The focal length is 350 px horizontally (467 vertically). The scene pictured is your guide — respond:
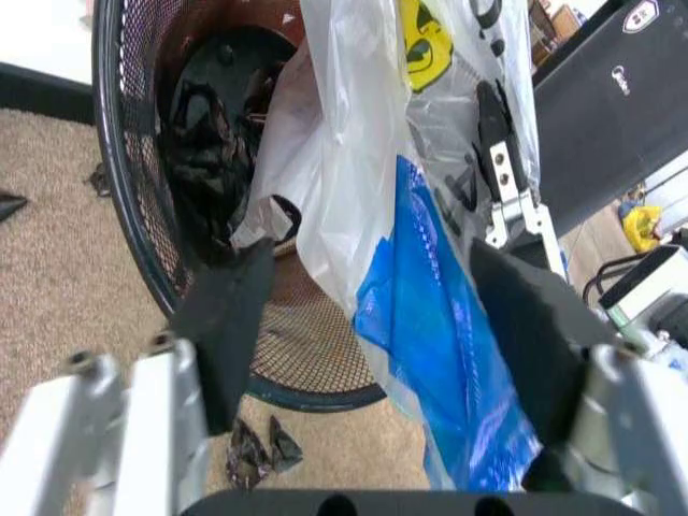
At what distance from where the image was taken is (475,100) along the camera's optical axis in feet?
0.744

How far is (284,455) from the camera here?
1.561ft

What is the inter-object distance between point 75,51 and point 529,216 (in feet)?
1.654

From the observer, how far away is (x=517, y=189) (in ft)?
0.706

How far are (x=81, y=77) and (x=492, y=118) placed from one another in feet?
1.603

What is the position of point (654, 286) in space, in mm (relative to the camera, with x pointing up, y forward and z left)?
(-8, 180, -162)

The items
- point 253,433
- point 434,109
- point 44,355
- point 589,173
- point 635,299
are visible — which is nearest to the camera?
point 635,299

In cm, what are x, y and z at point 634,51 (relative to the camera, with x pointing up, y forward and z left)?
(24.9, 53.7, -45.5)

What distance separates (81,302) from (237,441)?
0.222m

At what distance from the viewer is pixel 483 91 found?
0.724 feet

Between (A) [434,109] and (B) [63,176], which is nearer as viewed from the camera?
(A) [434,109]

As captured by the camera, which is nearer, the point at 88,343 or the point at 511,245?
the point at 511,245

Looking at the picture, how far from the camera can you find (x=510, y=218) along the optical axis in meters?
0.212

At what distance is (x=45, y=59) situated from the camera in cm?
40.5

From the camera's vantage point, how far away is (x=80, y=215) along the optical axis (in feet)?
1.422

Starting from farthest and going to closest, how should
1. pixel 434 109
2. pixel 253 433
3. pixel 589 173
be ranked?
pixel 589 173, pixel 253 433, pixel 434 109

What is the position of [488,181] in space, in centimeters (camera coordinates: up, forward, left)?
(4.1, 22.7, -9.6)

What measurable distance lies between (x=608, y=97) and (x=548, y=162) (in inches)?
4.34

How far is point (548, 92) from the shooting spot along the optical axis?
61.5 cm

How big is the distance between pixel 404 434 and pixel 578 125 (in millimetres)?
504

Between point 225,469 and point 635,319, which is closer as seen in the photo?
point 635,319

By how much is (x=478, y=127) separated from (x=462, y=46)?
40mm

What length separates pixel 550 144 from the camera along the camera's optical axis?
61.6 cm
